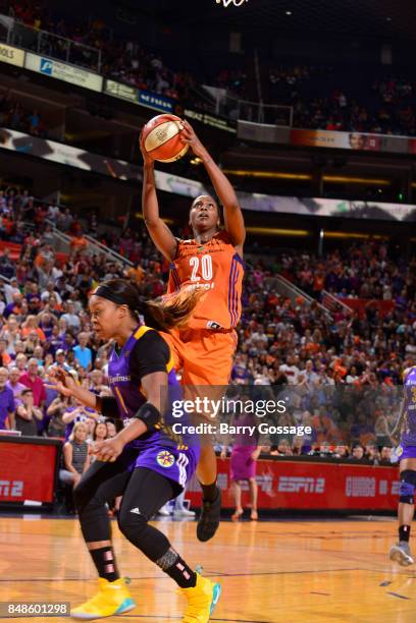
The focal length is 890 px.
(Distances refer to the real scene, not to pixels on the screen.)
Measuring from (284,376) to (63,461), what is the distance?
7626mm

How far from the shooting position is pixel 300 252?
3975 cm

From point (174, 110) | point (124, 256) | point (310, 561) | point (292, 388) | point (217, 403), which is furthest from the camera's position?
point (174, 110)

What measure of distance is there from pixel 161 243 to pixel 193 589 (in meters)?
2.81

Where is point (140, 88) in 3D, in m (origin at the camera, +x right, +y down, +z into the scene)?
(-2.55, -8.42, 33.38)

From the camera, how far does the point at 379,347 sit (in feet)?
91.9

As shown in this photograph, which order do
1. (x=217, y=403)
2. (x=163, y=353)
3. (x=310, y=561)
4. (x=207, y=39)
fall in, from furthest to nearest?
(x=207, y=39) → (x=310, y=561) → (x=217, y=403) → (x=163, y=353)

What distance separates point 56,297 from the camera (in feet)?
60.2

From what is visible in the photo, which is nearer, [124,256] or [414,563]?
[414,563]

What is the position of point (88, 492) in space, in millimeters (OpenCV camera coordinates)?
(-687, 1037, 5082)

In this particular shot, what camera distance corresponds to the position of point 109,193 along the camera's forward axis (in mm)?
37562

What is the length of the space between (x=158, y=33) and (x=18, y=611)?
128 feet

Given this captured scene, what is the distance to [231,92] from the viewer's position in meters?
40.5

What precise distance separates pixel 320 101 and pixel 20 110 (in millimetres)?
16365

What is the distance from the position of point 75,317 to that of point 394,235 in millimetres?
28622

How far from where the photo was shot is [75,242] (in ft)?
81.2

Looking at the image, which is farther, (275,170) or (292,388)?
(275,170)

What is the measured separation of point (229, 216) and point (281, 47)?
39.1 meters

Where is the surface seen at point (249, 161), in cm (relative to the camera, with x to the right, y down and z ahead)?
(200, -728, 4291)

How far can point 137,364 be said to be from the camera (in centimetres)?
501

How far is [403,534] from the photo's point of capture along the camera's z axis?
8969 millimetres

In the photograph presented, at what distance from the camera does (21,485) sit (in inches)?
512

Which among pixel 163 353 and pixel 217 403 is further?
pixel 217 403
